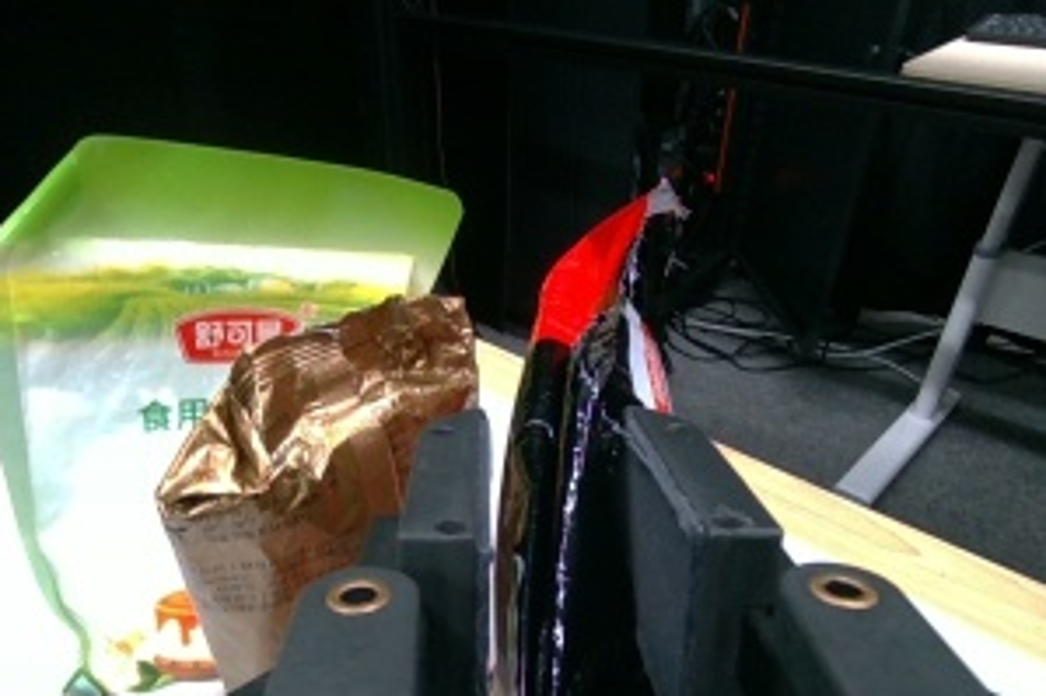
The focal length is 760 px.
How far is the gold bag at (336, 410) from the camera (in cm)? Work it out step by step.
Actual span ≈ 9.1 cm
Edges: (189, 591), (433, 294)
Apparent span = √((433 − 189)² + (591 − 294)²) = 384 px
Distance = focal length × actual span ÷ apparent span = 760 × 9.1 ÷ 384 = 18.0 cm
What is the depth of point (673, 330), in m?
1.914
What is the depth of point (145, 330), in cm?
25.0
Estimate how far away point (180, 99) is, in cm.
120.2
